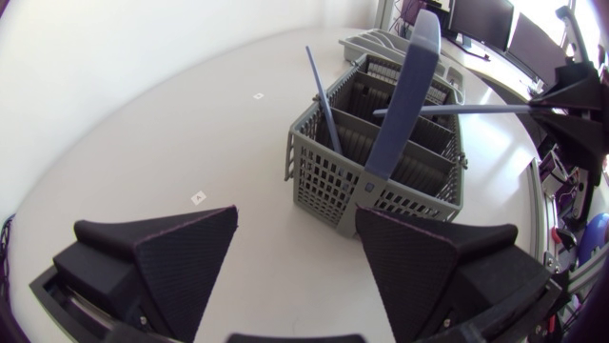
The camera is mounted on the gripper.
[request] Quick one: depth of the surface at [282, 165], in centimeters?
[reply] approximately 29.5cm
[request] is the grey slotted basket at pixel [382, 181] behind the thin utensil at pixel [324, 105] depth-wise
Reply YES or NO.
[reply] NO
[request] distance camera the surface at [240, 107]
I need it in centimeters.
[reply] approximately 38.2cm
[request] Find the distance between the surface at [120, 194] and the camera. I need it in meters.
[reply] approximately 0.246m
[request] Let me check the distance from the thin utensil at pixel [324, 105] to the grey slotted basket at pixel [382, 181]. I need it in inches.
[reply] approximately 3.6in
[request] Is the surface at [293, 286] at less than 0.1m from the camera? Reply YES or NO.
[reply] NO
